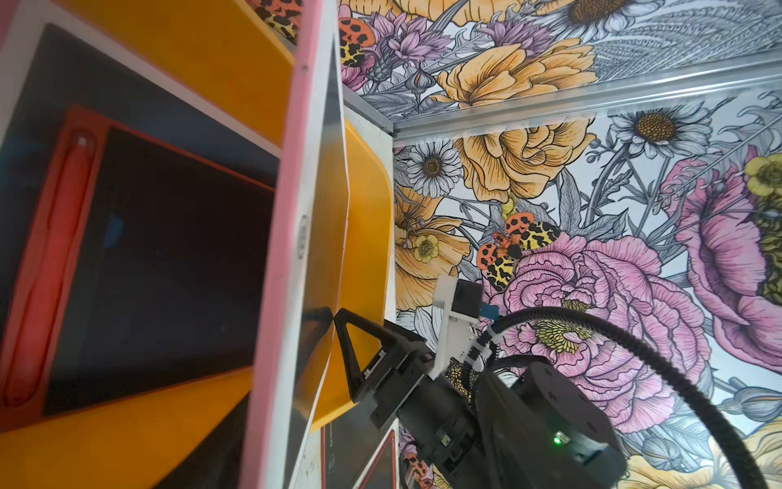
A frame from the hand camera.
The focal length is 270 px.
Determine if the red-framed tablet seen at (147, 254) is positioned left of the end effector.
[A] Yes [B] No
-> A
For this image, determine the depth of the red-framed tablet seen at (147, 254).
[A] 1.160 metres [B] 0.164 metres [C] 0.315 metres [D] 0.604 metres
-> B
